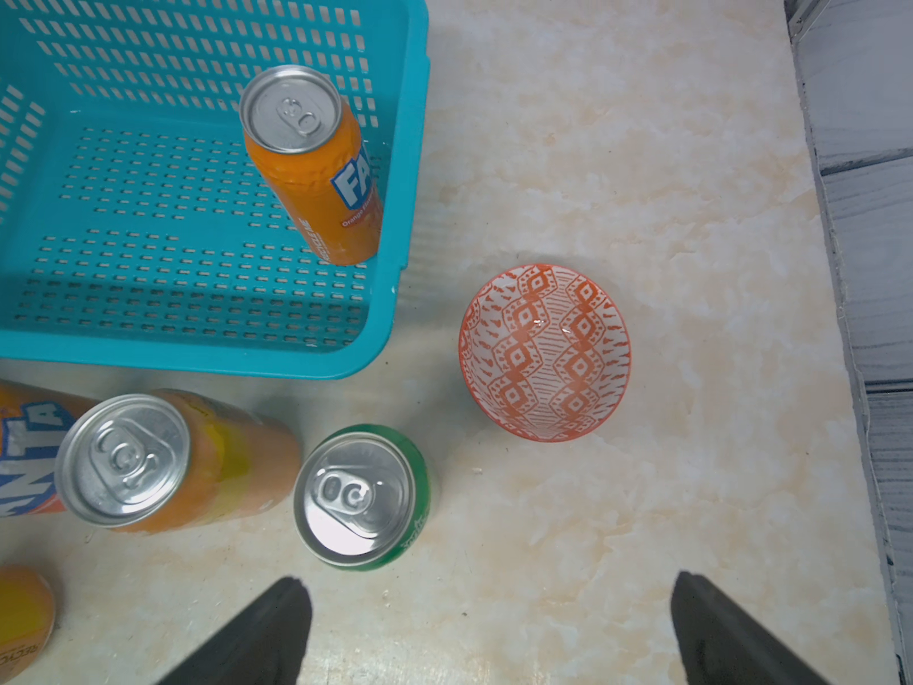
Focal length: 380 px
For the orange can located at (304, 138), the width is 59 mm.
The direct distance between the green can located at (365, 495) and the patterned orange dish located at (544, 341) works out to 175 mm.
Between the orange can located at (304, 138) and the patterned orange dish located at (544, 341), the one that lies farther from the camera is the patterned orange dish.
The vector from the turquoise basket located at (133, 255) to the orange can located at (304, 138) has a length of 208 mm.
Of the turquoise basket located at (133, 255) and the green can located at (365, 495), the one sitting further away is the turquoise basket.
